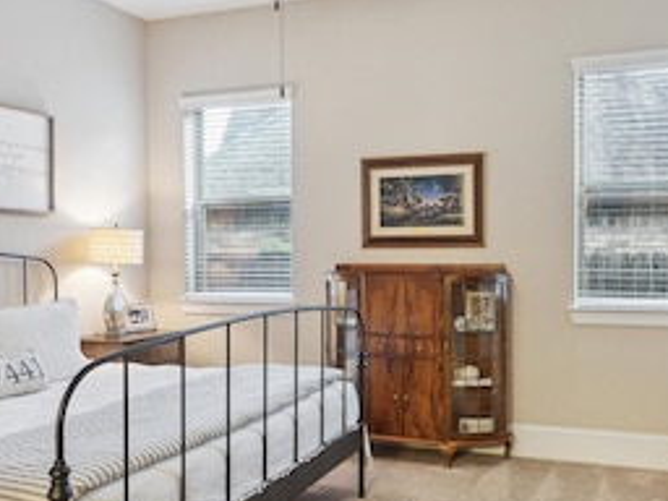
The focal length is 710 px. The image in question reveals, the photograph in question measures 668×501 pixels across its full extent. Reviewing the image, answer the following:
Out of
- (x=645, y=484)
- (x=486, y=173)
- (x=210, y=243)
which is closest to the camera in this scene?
(x=645, y=484)

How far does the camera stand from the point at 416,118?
4.43 meters

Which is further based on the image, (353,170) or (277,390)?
(353,170)

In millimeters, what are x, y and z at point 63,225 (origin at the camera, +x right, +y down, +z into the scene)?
(-1646, -142, 4487)

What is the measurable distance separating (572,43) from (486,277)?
4.70ft

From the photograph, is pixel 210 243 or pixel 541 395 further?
pixel 210 243

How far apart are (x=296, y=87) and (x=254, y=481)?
114 inches

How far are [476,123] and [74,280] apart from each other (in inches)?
105

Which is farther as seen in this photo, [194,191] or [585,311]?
[194,191]

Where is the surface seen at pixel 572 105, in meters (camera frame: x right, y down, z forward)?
(1.38, -0.83, 4.05)

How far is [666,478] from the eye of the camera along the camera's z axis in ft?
12.0

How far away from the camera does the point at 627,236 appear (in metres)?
3.96

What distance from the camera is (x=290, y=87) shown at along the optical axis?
4.76m

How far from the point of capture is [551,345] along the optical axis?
4070 mm

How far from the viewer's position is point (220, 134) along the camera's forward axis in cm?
505

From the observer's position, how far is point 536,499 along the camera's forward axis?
133 inches

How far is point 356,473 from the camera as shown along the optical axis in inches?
150

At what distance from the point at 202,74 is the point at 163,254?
1.30m

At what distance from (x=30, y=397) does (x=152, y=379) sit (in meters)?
0.51

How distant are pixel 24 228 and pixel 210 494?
2554mm

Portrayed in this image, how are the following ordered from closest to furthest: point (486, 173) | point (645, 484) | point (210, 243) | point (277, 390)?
point (277, 390) → point (645, 484) → point (486, 173) → point (210, 243)

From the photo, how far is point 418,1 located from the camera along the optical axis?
175 inches

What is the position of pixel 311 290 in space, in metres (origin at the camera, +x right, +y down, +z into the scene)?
(-0.13, 0.28, 4.72)
